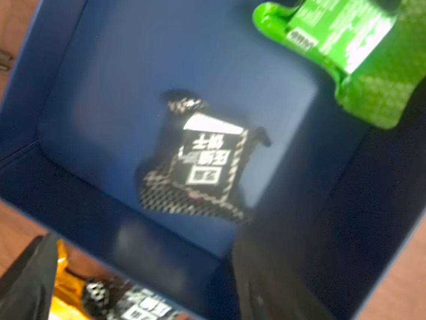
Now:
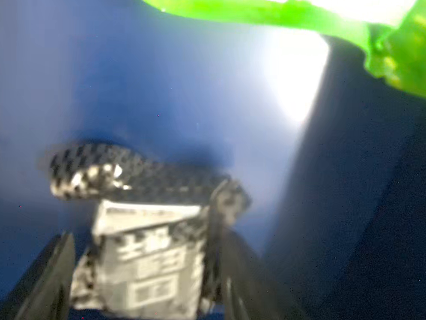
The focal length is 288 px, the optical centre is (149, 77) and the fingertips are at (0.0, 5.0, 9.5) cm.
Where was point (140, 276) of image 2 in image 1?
[200, 162]
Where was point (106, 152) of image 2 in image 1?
[198, 97]
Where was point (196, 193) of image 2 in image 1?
[242, 125]
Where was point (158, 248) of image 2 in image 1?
[215, 147]
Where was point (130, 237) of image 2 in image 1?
[202, 135]
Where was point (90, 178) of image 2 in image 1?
[188, 105]
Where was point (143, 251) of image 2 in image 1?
[206, 146]
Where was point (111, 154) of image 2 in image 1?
[200, 98]
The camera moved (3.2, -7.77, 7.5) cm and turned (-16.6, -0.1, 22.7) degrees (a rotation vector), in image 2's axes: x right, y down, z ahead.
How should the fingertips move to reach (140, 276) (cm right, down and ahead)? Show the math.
In image 1: (200, 162)
Lens distortion: small
Corrected for the turn = (200, 162) rotated by (16.6, 0.1, -22.7) degrees = (211, 53)
Parallax in y = 53 − 276 = -223 px
Pixels from centre = 53 − 77 = -24 px
Depth = (focal length × move down − pixels from centre × move ahead) ÷ parallax = (288 × (-7.77) − (-24) × 7.5) ÷ (-223) = (-2237.76 − (-180)) ÷ (-223) = -2057.76 ÷ (-223) = 9.2 cm
Right of the camera ≈ -0.3 cm
Down from the camera ≈ 6.0 cm
From the fingertips = (right, down, depth) − fingertips = (-0.3, 6.0, 9.2) − (0.0, 5.0, 9.5) = (-0.3, 1.0, -0.3) cm
Between the fingers? yes
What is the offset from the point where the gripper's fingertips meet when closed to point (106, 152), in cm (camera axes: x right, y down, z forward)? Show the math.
In image 1: (198, 97)
Lens distortion: small
Corrected for the turn = (198, 97) rotated by (16.6, 0.1, -22.7) degrees = (187, -7)
Parallax in y = -7 − 152 = -159 px
Pixels from centre = -7 − 77 = -84 px
Depth = (focal length × move down − pixels from centre × move ahead) ÷ parallax = (288 × (-7.77) − (-84) × 7.5) ÷ (-159) = (-2237.76 − (-630)) ÷ (-159) = -1607.76 ÷ (-159) = 10.1 cm
Right of the camera = (x − centre x) × depth ÷ focal length = (106 − 149) × 10.1 ÷ 288 = -1.5 cm
Down from the camera = (y − centre y) × depth ÷ focal length = (152 − 77) × 10.1 ÷ 288 = 2.6 cm
From the fingertips = (right, down, depth) − fingertips = (-1.5, 2.6, 10.1) − (0.0, 5.0, 9.5) = (-1.5, -2.4, 0.6) cm
Between the fingers? no
